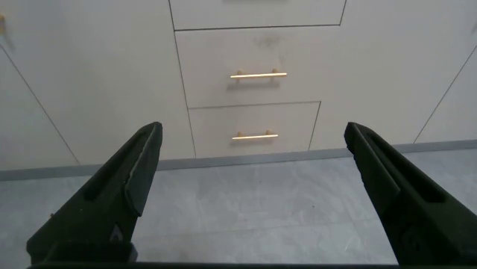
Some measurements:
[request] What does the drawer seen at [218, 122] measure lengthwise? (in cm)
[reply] 38.0 cm
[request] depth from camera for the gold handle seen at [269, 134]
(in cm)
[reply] 78.0 cm
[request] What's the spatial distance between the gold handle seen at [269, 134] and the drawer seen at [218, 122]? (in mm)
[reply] 171 mm
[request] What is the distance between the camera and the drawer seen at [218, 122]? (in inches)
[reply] 28.9 in
